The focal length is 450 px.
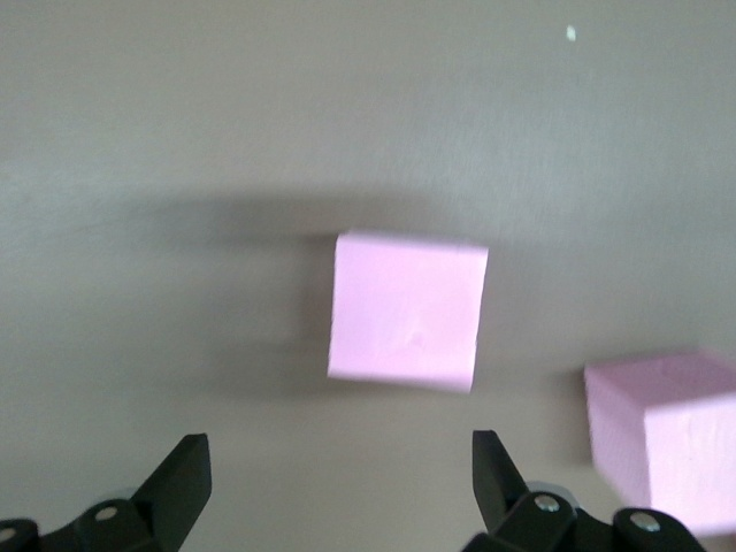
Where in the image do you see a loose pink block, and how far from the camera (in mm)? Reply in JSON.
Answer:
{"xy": [408, 311], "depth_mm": 190}

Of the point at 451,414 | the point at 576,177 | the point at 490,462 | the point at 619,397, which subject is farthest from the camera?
the point at 451,414

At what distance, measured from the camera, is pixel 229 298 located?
24.9cm

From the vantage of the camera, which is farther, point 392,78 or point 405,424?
point 405,424

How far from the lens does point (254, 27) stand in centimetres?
22.6

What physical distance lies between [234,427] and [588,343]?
208 mm

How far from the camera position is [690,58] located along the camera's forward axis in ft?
0.716

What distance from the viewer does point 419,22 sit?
0.222m

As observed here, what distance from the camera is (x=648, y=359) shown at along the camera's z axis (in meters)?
0.240

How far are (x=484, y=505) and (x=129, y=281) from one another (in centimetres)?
21.7

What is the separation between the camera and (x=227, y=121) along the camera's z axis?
0.234 metres

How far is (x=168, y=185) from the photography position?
0.789ft

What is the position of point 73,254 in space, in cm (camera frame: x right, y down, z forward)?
(-16.8, -1.3, 24.9)

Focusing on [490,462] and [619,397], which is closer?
[490,462]

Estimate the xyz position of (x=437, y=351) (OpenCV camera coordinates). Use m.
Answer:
(0.029, 0.032, 0.192)

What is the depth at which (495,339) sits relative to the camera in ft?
0.807

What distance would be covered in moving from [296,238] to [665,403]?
19.3cm

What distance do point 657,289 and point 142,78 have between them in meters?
0.296
